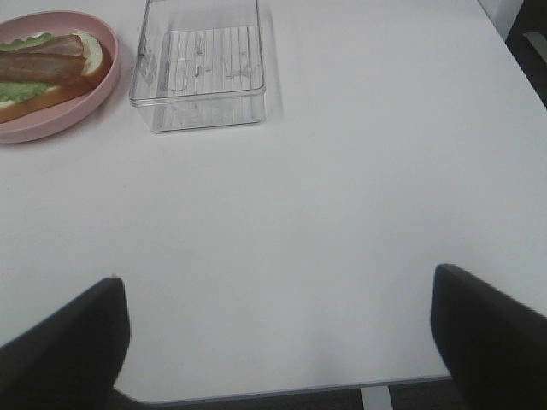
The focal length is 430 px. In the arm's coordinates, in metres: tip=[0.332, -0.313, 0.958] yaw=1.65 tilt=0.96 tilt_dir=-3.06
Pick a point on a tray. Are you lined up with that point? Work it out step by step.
Tray: at (201, 69)
Where the gripper would land, going straight down: below the picture
Error right in the picture ≈ -0.076 m
Error up in the picture ≈ 0.358 m
Picture right, in the arm's axes = (cos(yaw), sin(yaw)) = (cos(1.65), sin(1.65)) = (-0.079, 0.997)
Picture up, in the arm's axes = (-sin(yaw), cos(yaw)) = (-0.997, -0.079)
Move = error right · picture right + error up · picture up = -0.076 · (-0.079, 0.997) + 0.358 · (-0.997, -0.079) = (-0.351, -0.104) m
New position = tip + move = (0.332, -0.313) + (-0.351, -0.104) = (-0.019, -0.417) m
Length of the move = √((-0.351)² + (-0.104)²) = 0.366 m
Lined up (within 0.02 m)? 0.366 ≥ 0.02, so no
